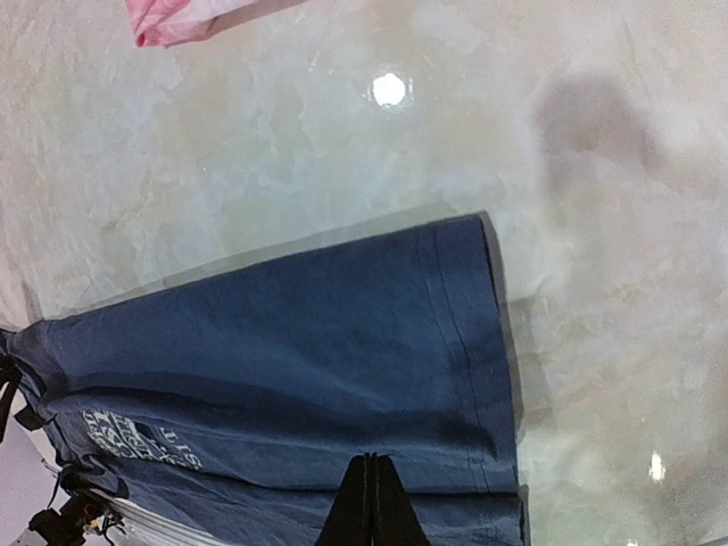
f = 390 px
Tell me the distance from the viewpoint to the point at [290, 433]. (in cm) The camera is 19.1 cm from the point at [290, 433].
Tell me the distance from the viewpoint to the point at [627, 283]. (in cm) The camera is 12.9 cm from the point at [627, 283].
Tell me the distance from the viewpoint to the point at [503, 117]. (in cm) The camera is 12.2 cm from the point at [503, 117].
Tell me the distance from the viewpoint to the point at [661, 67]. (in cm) The camera is 9.5 cm from the point at [661, 67].
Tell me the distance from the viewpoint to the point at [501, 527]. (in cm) The camera is 18.9 cm from the point at [501, 527].
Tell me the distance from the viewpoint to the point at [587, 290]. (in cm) The camera is 13.6 cm from the point at [587, 290].
